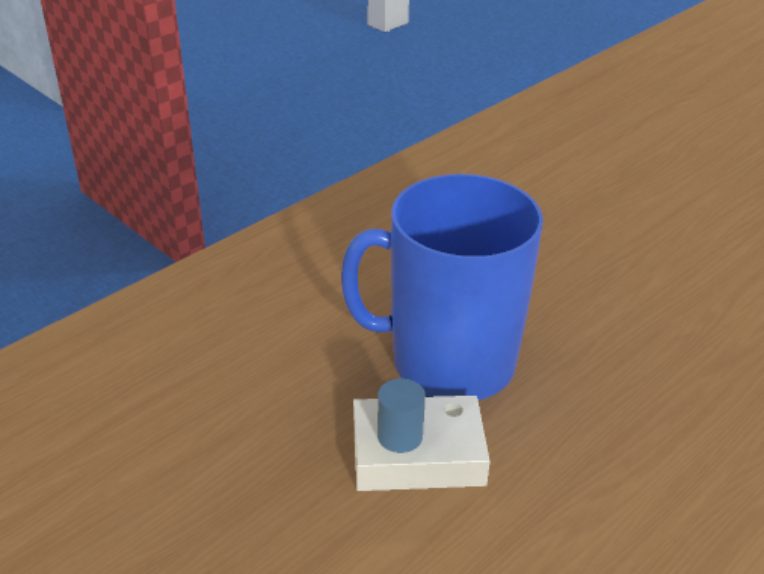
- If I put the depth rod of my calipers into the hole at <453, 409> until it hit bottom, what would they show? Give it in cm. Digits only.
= 0.6
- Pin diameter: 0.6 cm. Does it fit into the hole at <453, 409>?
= Yep
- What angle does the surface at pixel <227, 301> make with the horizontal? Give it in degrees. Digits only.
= 0
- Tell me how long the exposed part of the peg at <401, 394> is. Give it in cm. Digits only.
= 3.2
